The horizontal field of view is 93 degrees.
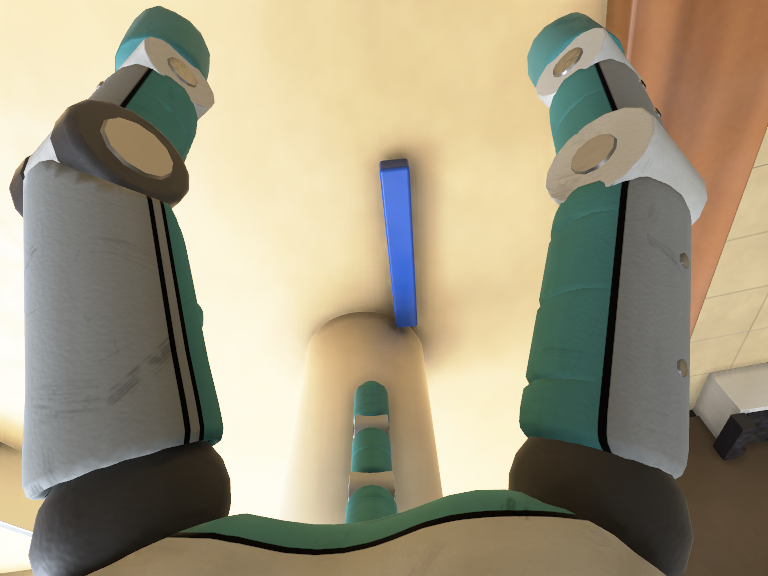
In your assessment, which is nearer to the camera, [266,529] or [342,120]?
[266,529]

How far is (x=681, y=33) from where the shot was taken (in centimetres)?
15.0

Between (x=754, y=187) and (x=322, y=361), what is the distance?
5.481 feet

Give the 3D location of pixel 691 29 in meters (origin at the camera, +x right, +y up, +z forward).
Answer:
(0.125, 0.105, 0.149)

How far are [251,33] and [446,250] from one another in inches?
6.07

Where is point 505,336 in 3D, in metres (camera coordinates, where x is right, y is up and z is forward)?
(0.098, -0.039, 0.296)

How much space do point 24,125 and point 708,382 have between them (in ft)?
8.68

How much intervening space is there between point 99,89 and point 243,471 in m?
0.47

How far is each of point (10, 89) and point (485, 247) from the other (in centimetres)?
26.1

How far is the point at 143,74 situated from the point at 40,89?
0.546ft

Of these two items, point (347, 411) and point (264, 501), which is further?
point (264, 501)

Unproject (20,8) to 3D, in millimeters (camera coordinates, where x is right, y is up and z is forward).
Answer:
(-153, 118, 155)

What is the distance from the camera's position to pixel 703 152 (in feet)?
0.60

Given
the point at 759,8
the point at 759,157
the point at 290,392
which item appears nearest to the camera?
the point at 759,8

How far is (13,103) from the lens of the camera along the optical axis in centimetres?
17.8

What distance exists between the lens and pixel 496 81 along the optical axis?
17.7 cm

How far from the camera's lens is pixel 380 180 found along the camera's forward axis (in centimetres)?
19.5

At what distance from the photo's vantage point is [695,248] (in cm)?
22.0

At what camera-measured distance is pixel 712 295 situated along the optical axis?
155.4 cm

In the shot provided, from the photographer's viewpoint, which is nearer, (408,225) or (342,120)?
(342,120)

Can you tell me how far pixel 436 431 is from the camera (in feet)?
1.28

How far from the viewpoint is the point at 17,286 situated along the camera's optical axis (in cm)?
25.0

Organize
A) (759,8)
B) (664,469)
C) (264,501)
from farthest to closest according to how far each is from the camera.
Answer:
(264,501), (759,8), (664,469)
